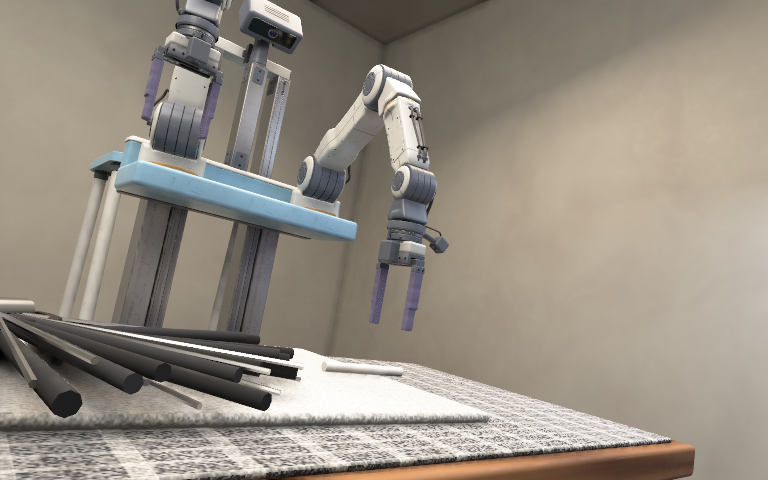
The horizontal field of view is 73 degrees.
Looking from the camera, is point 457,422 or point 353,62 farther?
point 353,62

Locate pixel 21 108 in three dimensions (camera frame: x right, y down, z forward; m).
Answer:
(-1.511, -0.548, 2.145)

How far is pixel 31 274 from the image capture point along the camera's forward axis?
2175mm

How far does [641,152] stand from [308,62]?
192.2cm

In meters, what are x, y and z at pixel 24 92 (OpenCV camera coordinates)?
(-1.502, -0.616, 2.151)

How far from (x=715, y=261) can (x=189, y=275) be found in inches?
88.80

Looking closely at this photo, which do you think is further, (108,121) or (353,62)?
(353,62)

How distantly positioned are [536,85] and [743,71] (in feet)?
2.717

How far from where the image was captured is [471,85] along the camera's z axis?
8.796ft

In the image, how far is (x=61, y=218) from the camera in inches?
88.24

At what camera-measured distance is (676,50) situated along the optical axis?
6.225ft

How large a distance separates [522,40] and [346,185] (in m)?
1.313

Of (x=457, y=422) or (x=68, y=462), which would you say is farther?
(x=457, y=422)

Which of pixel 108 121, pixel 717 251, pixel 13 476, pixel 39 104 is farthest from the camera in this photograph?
pixel 108 121

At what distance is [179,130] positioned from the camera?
106.5cm

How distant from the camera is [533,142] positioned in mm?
2301

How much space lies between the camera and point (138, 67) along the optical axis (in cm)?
243.1

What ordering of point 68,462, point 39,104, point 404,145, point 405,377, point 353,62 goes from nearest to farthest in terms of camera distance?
point 68,462 → point 404,145 → point 405,377 → point 39,104 → point 353,62

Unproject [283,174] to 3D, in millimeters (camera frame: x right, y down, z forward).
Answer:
(-571, -372, 2925)

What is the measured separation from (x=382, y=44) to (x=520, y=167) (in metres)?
1.548

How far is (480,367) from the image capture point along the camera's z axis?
7.417 ft

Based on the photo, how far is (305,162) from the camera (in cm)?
131.0

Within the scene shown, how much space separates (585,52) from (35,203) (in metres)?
2.423
